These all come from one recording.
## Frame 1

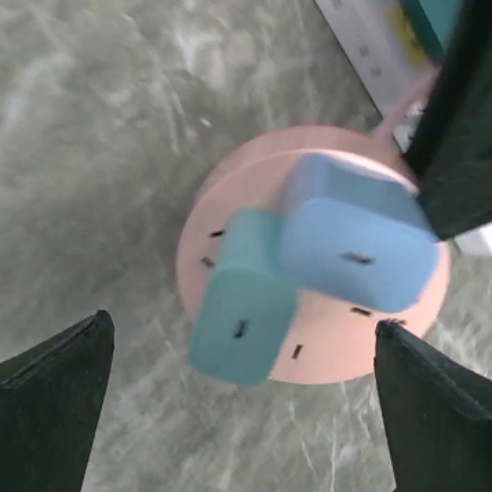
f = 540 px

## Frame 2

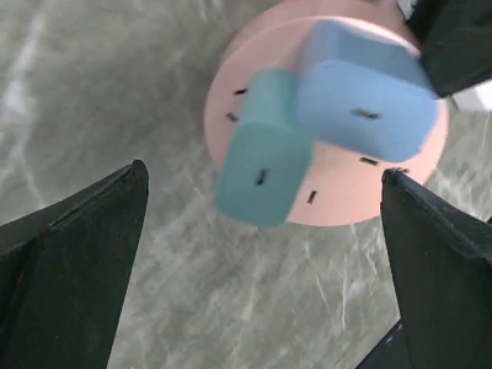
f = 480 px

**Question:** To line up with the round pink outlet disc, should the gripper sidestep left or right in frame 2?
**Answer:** right

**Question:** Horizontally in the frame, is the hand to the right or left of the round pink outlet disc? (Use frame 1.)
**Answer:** left

